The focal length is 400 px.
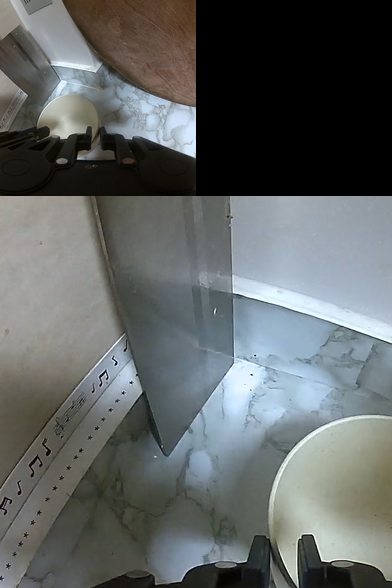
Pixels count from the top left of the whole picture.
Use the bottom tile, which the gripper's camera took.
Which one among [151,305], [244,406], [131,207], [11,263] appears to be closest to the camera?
[11,263]

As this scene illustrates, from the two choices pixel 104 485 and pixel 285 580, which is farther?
pixel 104 485

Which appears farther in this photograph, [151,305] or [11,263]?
[151,305]

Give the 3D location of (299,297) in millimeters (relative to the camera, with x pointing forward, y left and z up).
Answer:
(245, -63, 61)

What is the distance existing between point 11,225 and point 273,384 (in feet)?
0.67

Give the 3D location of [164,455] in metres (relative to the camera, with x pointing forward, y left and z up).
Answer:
(0.244, 0.020, -0.038)

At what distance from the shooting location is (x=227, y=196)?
20.4 centimetres

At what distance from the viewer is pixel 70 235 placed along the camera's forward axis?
0.15 m

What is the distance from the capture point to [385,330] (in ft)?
0.74

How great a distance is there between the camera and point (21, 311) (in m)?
0.14

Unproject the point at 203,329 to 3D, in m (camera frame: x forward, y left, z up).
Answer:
(0.237, -0.004, 0.037)

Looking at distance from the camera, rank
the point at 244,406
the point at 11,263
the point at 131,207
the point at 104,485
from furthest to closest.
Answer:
the point at 244,406 → the point at 104,485 → the point at 131,207 → the point at 11,263

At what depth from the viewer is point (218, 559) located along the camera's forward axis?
199 millimetres

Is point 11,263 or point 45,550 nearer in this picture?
point 11,263

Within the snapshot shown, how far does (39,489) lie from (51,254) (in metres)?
0.10

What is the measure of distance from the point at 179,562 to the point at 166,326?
0.12 m

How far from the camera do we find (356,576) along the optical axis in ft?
0.28

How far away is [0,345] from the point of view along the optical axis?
0.443ft

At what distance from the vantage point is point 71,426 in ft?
0.61

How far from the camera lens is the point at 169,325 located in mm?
205

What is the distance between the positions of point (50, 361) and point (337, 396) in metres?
0.19

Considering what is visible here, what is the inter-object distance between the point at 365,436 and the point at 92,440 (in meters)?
0.13

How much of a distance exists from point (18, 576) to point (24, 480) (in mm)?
41
